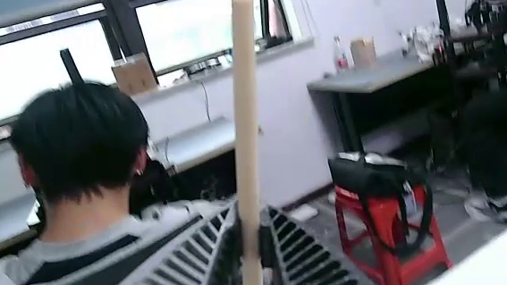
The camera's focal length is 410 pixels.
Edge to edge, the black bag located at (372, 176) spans 23.9 centimeters.
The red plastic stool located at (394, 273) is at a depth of 151.2 centimeters.
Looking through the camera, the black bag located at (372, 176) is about 146.2 centimeters away.
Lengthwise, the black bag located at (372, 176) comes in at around 38.9 centimeters.
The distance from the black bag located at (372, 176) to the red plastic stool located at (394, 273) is 38.1 centimeters.
